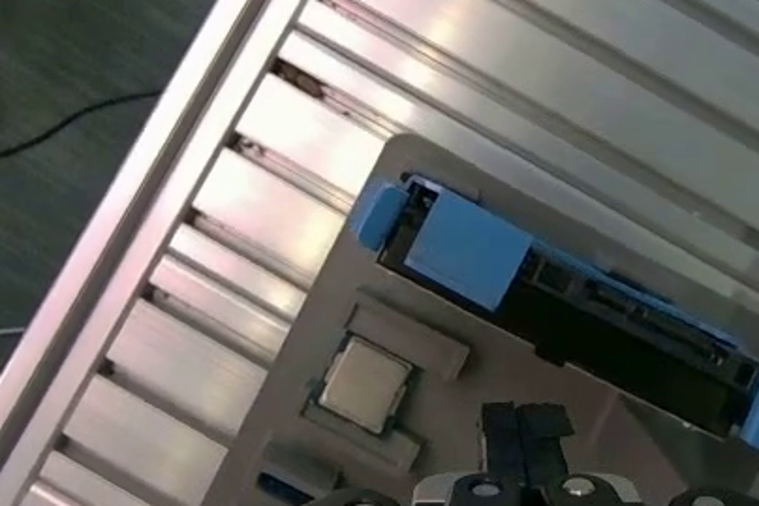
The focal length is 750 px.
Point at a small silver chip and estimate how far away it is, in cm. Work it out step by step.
Pixel: (365, 382)
Endpoints: (331, 367), (400, 403)
Span in the image = sqrt((400 - 331)^2 + (403 - 367)^2) = 78 px
Physical span: about 3.4 cm
Distance from the camera = focal length * physical span / span in the image = 750 * 3.4 / 78 = 32.7 cm
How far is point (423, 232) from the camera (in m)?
0.186
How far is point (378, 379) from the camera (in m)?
0.325
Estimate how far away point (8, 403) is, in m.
0.339
